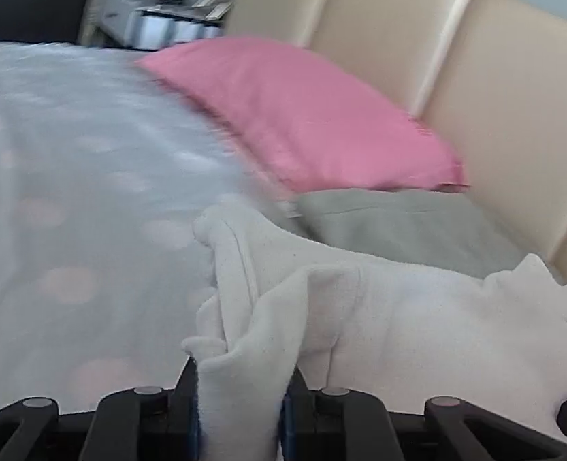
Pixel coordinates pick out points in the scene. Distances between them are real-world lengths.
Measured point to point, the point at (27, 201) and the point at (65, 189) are 3 in apart.
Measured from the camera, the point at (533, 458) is 3 in away.
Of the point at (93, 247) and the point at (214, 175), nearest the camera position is the point at (93, 247).
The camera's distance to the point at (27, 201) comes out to 25 in.
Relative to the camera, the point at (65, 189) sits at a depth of 27 in.
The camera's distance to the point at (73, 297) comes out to 20 in.
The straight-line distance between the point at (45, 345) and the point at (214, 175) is 21 in.
